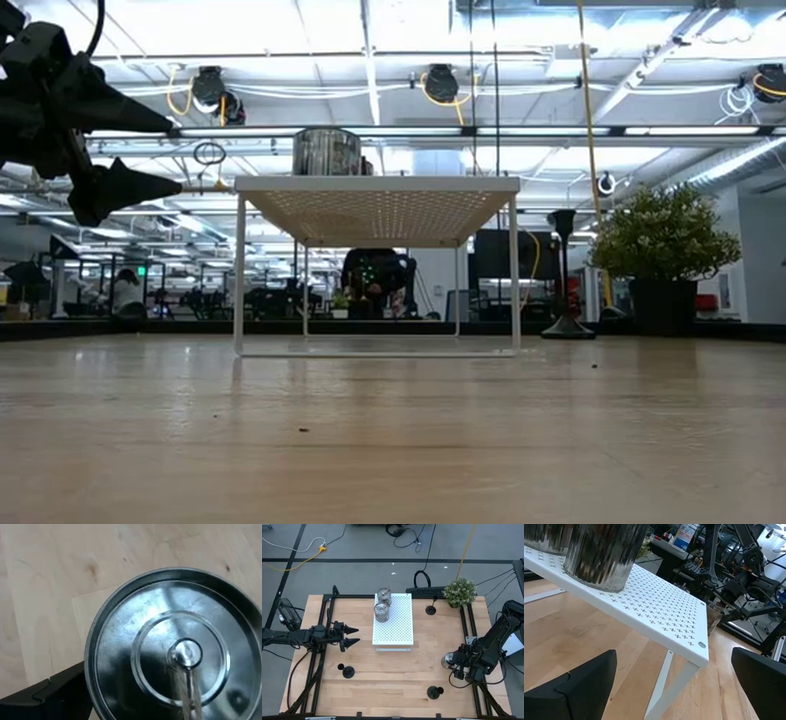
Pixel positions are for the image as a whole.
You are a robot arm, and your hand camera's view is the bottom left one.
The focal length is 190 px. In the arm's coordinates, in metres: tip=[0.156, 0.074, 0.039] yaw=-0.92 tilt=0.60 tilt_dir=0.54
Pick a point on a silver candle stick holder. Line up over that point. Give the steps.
Silver candle stick holder: pixel (182, 652)
Going straight down, the gripper lands at: (169, 662)
Gap right in the image ≈ 0.000 m
Gap up in the image ≈ 0.002 m
Image right, in the arm's axes = (cos(yaw), sin(yaw)) = (cos(-0.92), sin(-0.92)) = (0.606, -0.796)
Image up, in the arm's axes = (-sin(yaw), cos(yaw)) = (0.796, 0.606)
Move = gap right · image right + gap up · image up = 0.000 · (0.606, -0.796) + 0.002 · (0.796, 0.606) = (0.002, 0.001) m
New position = tip + move = (0.156, 0.074) + (0.002, 0.001) = (0.158, 0.075) m
Distance to move = √(0.002² + 0.001²) = 0.002 m
Lined up before the move (within 0.02 m)? 0.002 < 0.02, so yes
